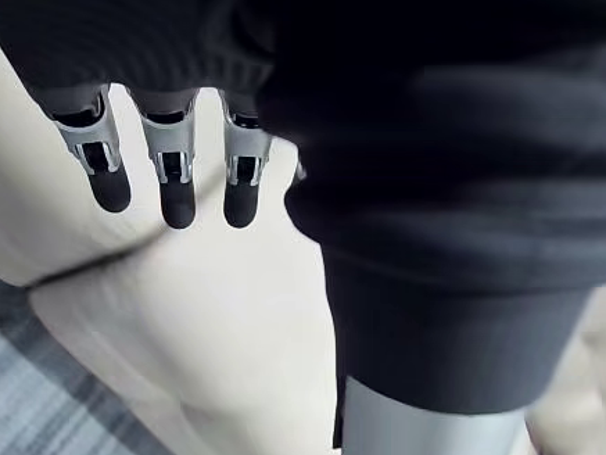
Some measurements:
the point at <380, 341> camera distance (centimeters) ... 6
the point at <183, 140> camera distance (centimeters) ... 15
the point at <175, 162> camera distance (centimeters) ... 16
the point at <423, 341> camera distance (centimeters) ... 6
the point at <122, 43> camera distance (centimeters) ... 7
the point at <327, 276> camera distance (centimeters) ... 7
